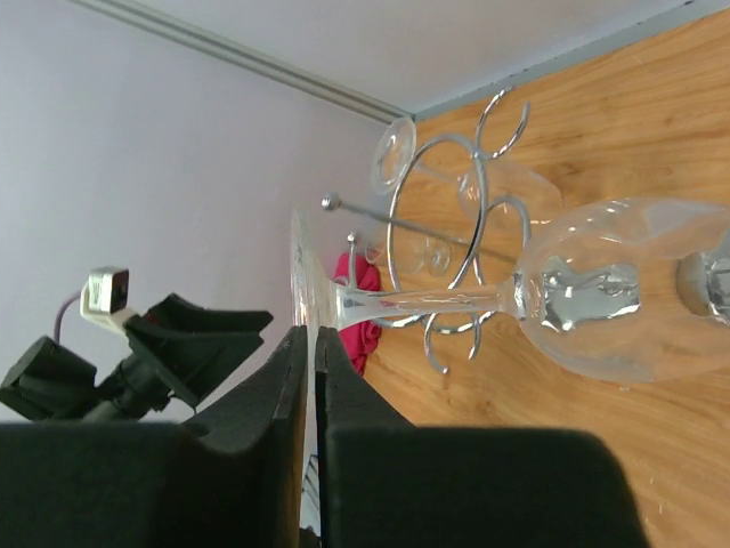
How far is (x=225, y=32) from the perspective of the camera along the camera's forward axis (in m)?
0.834

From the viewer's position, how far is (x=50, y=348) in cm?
43.7

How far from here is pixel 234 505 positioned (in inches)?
1.93

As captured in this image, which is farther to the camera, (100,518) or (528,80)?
(528,80)

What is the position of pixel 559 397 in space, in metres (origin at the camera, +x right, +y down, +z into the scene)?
(0.197, 0.126, 0.511)

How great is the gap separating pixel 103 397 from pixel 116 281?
116mm

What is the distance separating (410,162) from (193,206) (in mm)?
589

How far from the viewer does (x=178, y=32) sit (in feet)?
2.716

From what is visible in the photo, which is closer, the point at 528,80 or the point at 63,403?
the point at 63,403

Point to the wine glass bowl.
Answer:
(631, 285)

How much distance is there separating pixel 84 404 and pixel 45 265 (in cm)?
46.7

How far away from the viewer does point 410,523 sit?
0.098 feet

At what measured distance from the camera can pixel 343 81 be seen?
3.049ft

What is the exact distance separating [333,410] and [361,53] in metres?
0.804

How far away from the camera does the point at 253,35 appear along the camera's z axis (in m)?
0.820

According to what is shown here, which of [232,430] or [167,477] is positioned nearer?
[167,477]

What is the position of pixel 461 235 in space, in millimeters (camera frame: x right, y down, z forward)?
(140, -56, 732)

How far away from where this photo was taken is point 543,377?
21.10 inches
